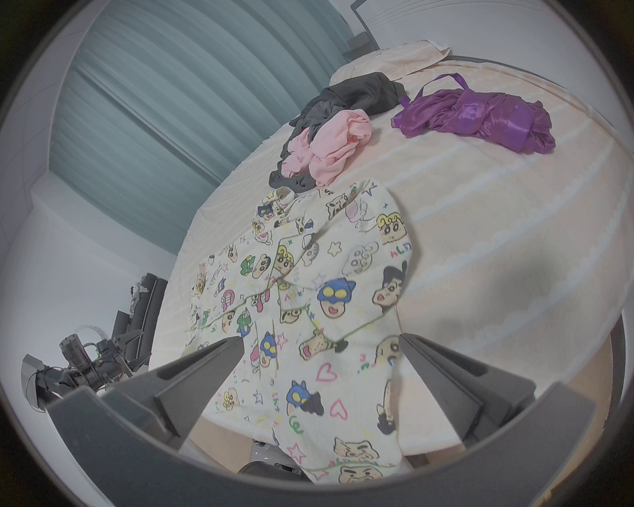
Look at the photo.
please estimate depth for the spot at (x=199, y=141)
It's 117.1 cm away.

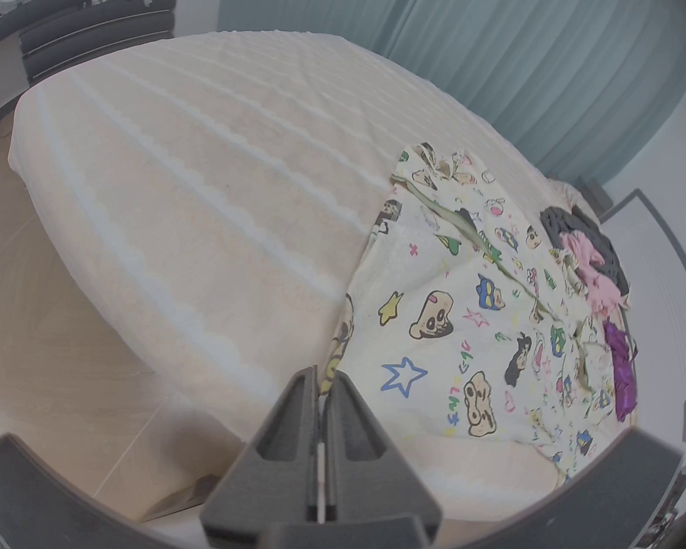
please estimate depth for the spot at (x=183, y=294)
It's 11.9 cm away.

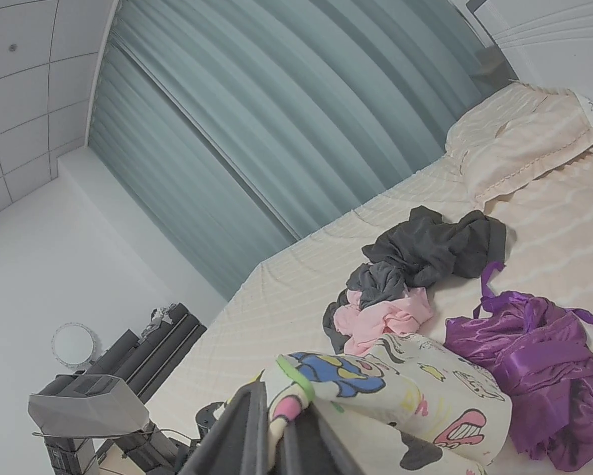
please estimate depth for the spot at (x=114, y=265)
It's 272.6 cm away.

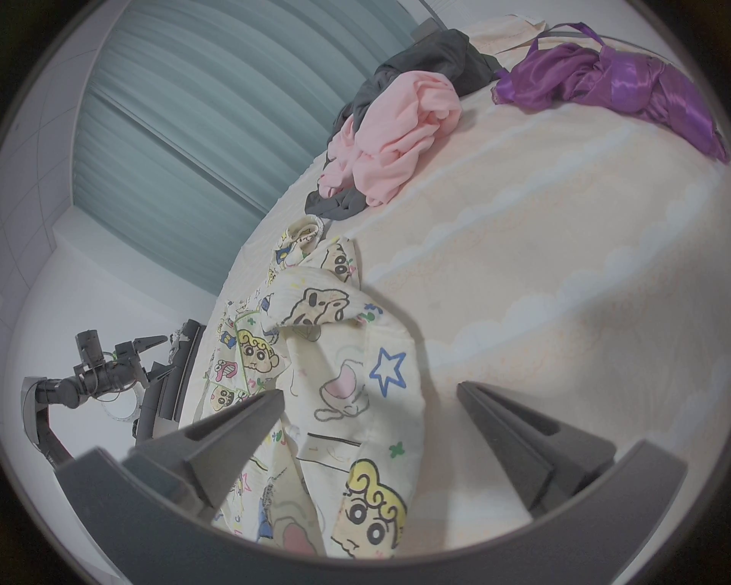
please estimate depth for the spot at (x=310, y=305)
It's 13.1 cm away.

